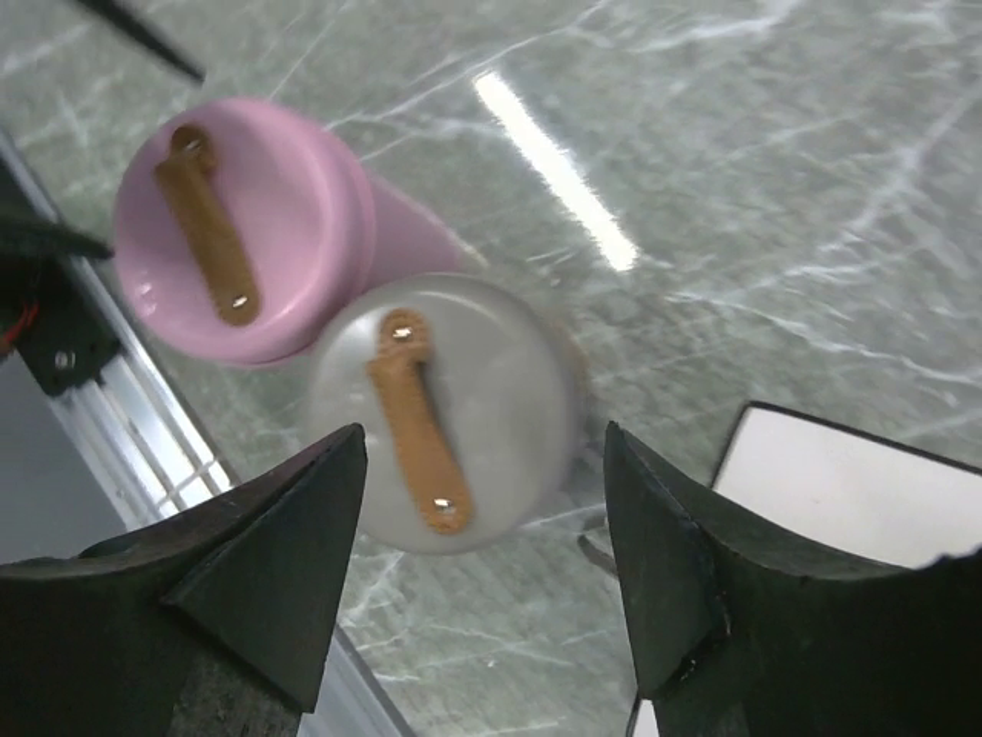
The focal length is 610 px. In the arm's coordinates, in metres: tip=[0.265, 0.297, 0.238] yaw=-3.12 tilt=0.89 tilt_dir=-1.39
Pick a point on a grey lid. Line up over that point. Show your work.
Grey lid: at (499, 376)
Spot straight below the gripper: (525, 417)
Error right in the picture ≈ -0.009 m
Error up in the picture ≈ 0.014 m
Picture right, in the arm's axes = (cos(yaw), sin(yaw)) = (cos(-3.12), sin(-3.12)) = (-1.000, -0.022)
Picture up, in the arm's axes = (-sin(yaw), cos(yaw)) = (0.022, -1.000)
Move = error right × picture right + error up × picture up = -0.009 × (-1.000, -0.022) + 0.014 × (0.022, -1.000) = (0.009, -0.014) m
Target = tip + move = (0.265, 0.297) + (0.009, -0.014) = (0.274, 0.283) m
Distance to move = √(0.009² + (-0.014)²) = 0.017 m
Lined up already (within 0.02 m)? 0.017 < 0.02, so yes
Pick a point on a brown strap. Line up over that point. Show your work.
Brown strap: at (181, 172)
Spot straight below the gripper: (525, 417)
Error right in the picture ≈ -0.128 m
Error up in the picture ≈ 0.090 m
Picture right, in the arm's axes = (cos(yaw), sin(yaw)) = (cos(-3.12), sin(-3.12)) = (-1.000, -0.022)
Picture up, in the arm's axes = (-sin(yaw), cos(yaw)) = (0.022, -1.000)
Move = error right × picture right + error up × picture up = -0.128 × (-1.000, -0.022) + 0.090 × (0.022, -1.000) = (0.130, -0.087) m
Target = tip + move = (0.265, 0.297) + (0.130, -0.087) = (0.395, 0.210) m
Distance to move = √(0.130² + (-0.087)²) = 0.156 m
Lined up already (within 0.02 m)? 0.156 ≥ 0.02, so no
